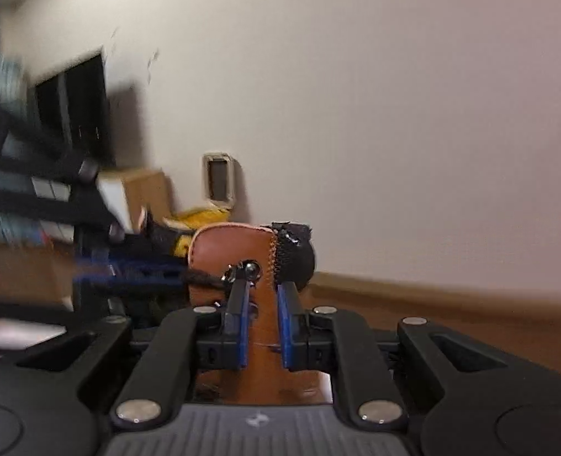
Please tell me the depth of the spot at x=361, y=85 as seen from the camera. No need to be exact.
164 centimeters.
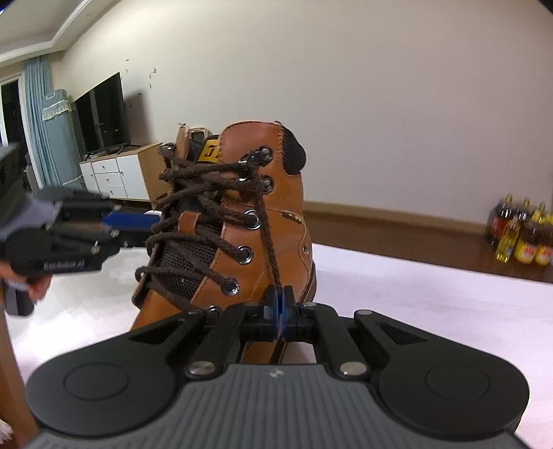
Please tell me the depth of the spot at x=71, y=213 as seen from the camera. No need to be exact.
16 centimeters.
